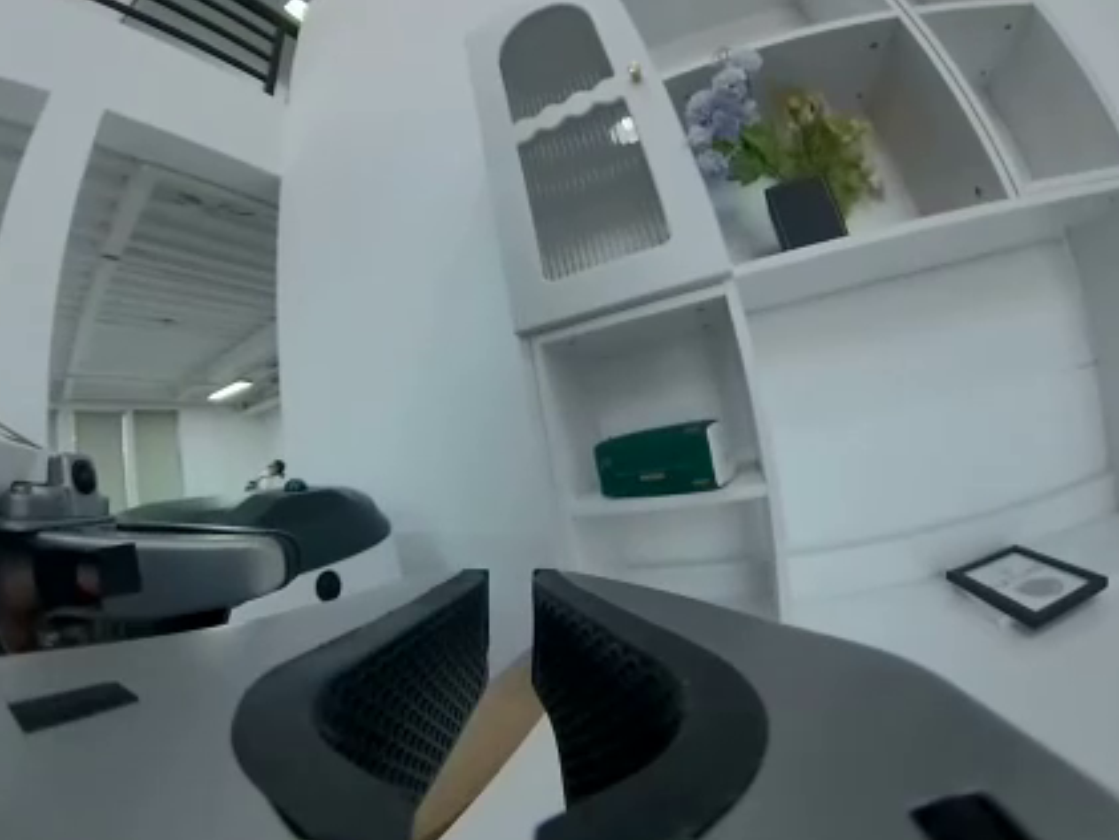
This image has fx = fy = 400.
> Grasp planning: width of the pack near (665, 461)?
8.4 centimeters.
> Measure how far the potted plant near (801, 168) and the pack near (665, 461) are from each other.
44.5 centimeters.
